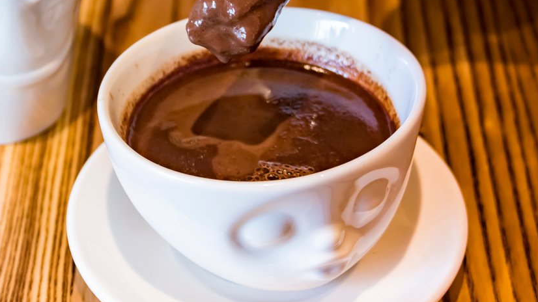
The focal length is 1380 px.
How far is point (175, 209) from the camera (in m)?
0.535
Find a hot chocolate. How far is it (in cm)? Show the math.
Location: (256, 117)
Edges: (127, 123), (391, 115)
Span in the image = √((391 − 127)² + (123 − 115)²) = 264 px
Actual span ≈ 11.4 cm
Depth = focal length × actual span ÷ span in the image = 1380 × 11.4 ÷ 264 = 59.6 cm
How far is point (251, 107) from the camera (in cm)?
60.8
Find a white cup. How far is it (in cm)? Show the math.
Location: (277, 209)
Edges: (122, 183), (411, 153)
Span in the image = √((411 − 122)² + (183 − 153)²) = 291 px
Actual span ≈ 11.3 cm
Depth = focal length × actual span ÷ span in the image = 1380 × 11.3 ÷ 291 = 53.6 cm
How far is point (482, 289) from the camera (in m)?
0.574
